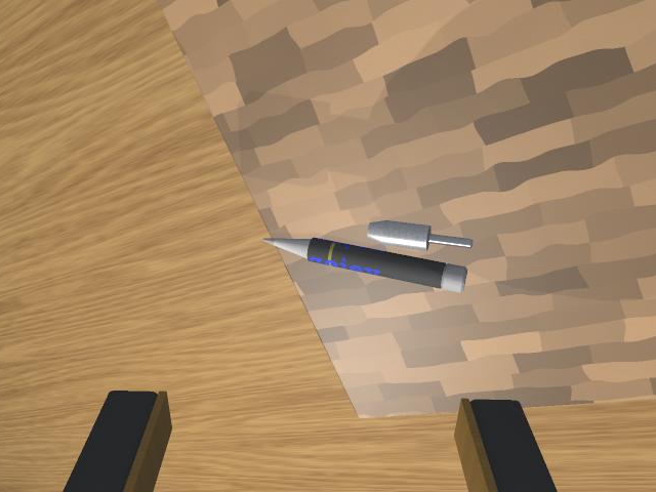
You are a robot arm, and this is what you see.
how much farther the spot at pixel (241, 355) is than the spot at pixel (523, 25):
103.2 centimetres.
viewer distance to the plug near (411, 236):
23.5 centimetres.
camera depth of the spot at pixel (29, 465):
181.6 centimetres.
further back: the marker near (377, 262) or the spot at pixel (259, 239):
The spot at pixel (259, 239).
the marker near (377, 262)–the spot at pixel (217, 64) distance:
11.1 centimetres.
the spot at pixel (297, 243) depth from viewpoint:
25.9 centimetres.
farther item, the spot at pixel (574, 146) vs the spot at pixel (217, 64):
The spot at pixel (217, 64).
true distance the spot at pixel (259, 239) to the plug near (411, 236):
84.2 centimetres.
